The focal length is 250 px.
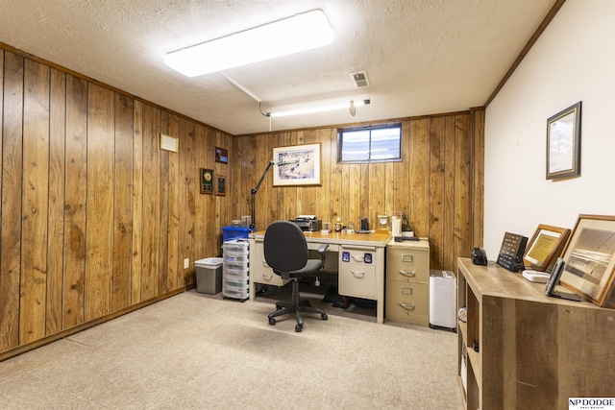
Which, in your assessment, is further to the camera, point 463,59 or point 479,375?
point 463,59

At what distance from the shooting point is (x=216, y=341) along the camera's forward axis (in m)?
2.21

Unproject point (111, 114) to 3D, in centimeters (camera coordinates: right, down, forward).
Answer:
(-200, -92, 258)

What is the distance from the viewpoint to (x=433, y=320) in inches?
97.3

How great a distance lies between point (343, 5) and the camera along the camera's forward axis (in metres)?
1.49

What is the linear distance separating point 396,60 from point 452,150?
165 cm

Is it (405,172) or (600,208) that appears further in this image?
(405,172)

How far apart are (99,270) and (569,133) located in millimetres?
3723

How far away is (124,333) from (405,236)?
3082 mm

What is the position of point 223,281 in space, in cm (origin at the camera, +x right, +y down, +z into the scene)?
(-107, 98, 323)

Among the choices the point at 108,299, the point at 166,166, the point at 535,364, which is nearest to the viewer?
the point at 535,364

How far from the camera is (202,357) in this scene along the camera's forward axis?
1.96 metres

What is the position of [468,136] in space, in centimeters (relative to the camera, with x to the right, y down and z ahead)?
(200, -85, 314)

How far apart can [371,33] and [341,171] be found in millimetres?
2092

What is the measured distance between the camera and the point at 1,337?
1852mm

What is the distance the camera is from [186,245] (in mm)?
3480

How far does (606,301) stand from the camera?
34.1 inches

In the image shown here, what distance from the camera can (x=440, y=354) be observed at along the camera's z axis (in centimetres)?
203

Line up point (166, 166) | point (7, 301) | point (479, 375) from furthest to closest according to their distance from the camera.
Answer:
1. point (166, 166)
2. point (7, 301)
3. point (479, 375)

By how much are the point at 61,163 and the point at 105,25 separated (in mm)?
1272

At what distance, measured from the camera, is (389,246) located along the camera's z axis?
266 centimetres

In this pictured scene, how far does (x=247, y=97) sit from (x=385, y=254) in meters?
2.29

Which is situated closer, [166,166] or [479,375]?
[479,375]
